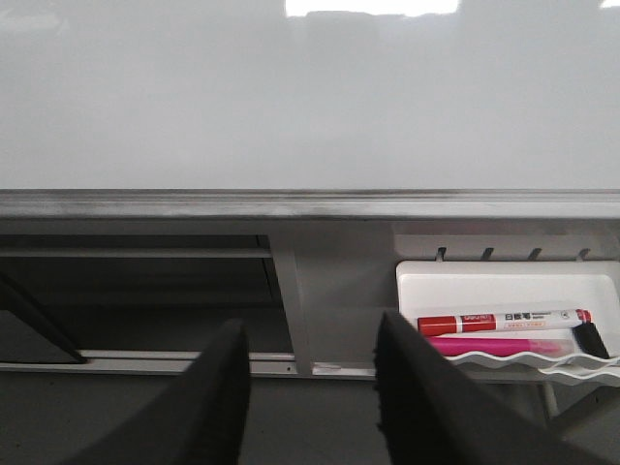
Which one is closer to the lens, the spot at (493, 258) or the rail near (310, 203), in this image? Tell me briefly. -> The rail near (310, 203), by the look of it.
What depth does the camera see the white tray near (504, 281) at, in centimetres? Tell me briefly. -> Roughly 43.3 centimeters from the viewpoint.
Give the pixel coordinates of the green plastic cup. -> I don't see a green plastic cup.
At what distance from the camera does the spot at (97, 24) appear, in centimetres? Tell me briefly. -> Around 27.3 centimeters.
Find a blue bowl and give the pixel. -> I can't see the blue bowl here.
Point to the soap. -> This photo doesn't show any soap.
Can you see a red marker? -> Yes
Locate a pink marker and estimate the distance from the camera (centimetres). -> (499, 343), 39.5 centimeters
